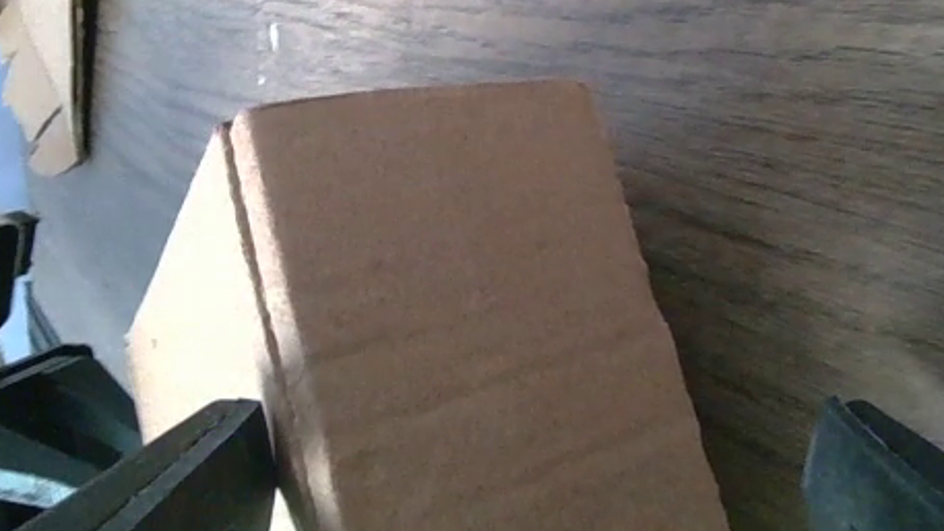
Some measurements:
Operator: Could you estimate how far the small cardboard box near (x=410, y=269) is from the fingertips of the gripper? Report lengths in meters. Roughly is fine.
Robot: 0.03
